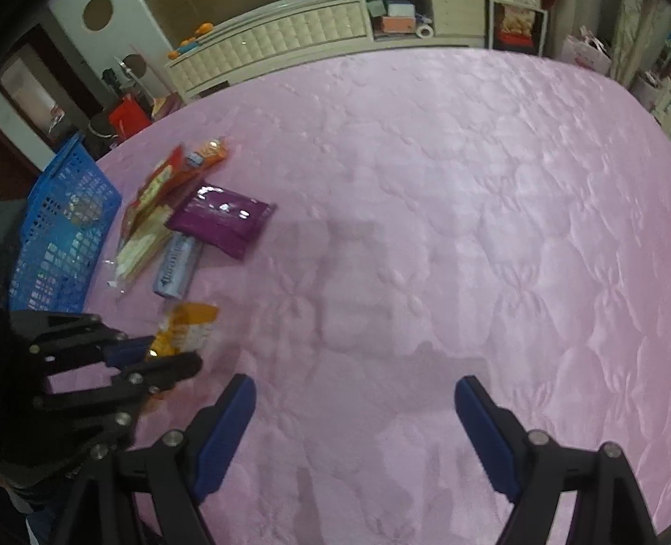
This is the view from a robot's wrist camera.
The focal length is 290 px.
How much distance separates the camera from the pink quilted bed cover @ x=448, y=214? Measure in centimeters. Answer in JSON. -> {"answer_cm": 18.7}
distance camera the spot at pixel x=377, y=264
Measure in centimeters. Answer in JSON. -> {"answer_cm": 18.3}
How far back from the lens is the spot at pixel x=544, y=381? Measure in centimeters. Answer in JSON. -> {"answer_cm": 12.5}
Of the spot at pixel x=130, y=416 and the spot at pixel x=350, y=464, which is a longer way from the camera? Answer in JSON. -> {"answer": "spot at pixel x=350, y=464"}
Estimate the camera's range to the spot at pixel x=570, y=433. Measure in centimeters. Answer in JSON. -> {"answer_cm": 10.6}
